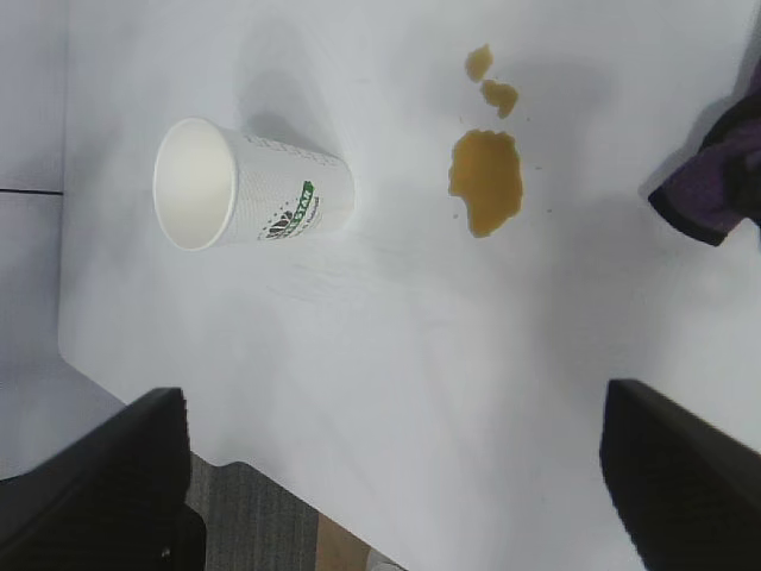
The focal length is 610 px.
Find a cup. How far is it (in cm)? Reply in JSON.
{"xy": [250, 184], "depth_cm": 33.5}
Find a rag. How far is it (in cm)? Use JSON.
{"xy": [714, 184], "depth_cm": 25.9}
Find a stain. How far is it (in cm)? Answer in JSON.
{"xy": [485, 179], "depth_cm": 36.4}
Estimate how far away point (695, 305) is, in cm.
29.1
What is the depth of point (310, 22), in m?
0.460
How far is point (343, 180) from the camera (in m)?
0.421
